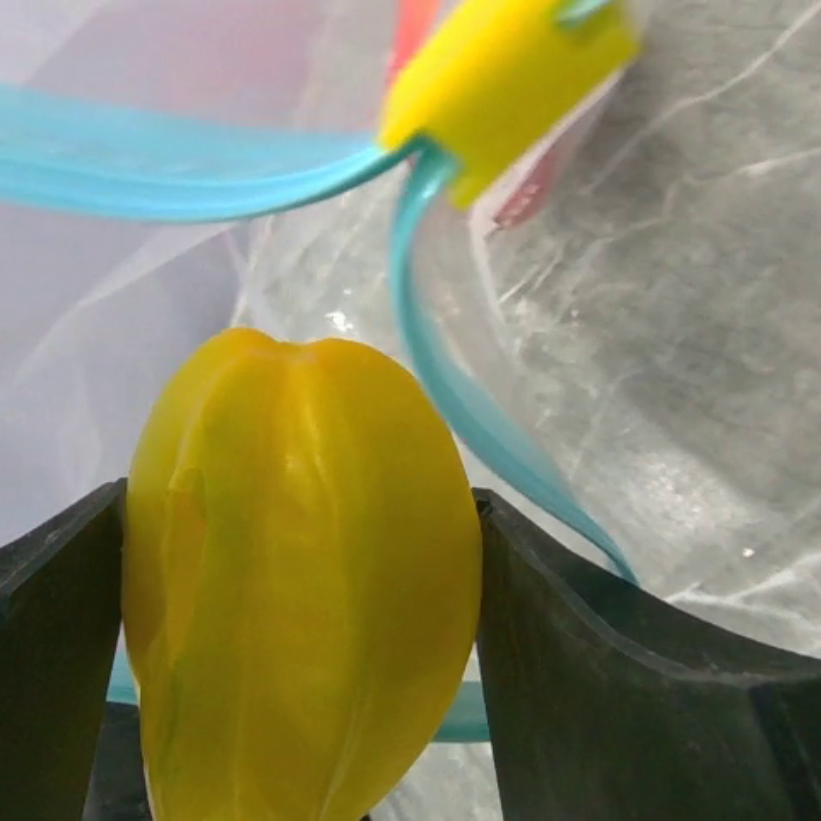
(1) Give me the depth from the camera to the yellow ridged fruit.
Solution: 10.4cm
